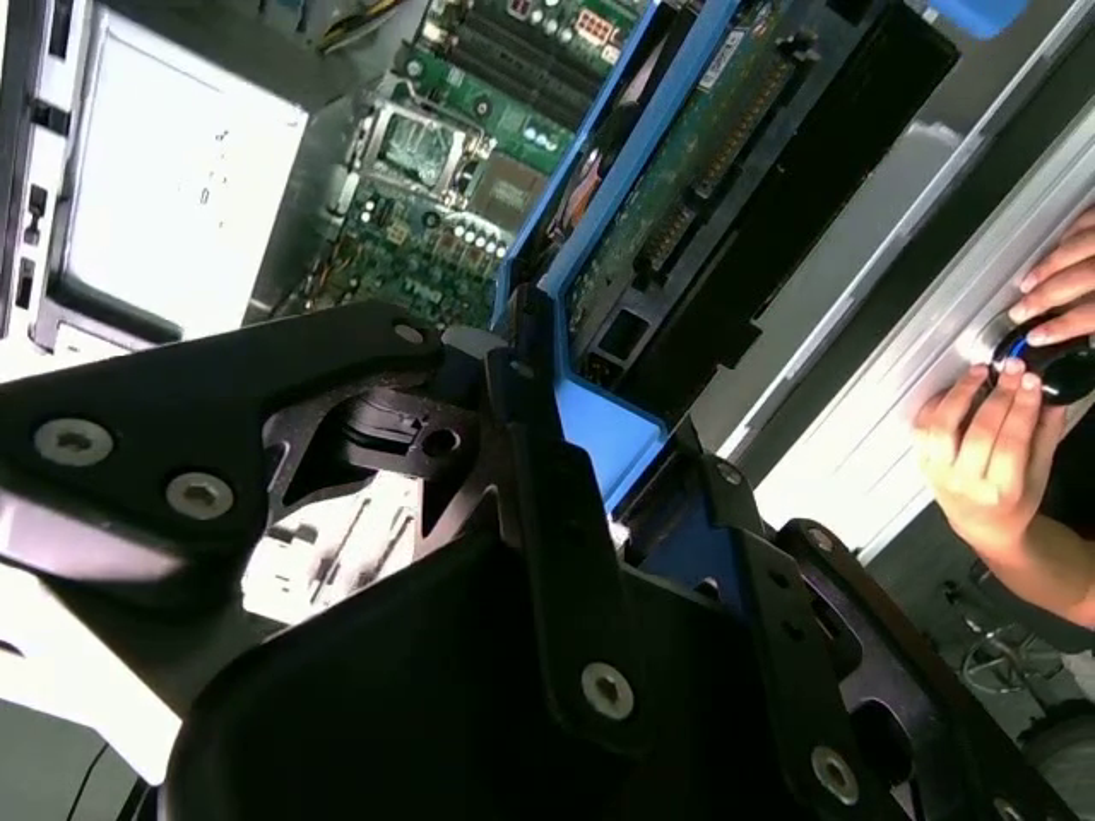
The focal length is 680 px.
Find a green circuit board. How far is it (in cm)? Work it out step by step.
Pixel: (526, 135)
Edge pixels: (471, 124), (492, 86)
Apparent size = sqrt((492 - 471)**2 + (124 - 86)**2) = 43 px
True size ~ 2.4 cm
Depth = focal length * true size / apparent size = 680 * 2.4 / 43 = 38.0 cm
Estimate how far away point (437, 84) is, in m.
0.39
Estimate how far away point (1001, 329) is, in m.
0.48
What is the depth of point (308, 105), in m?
0.27
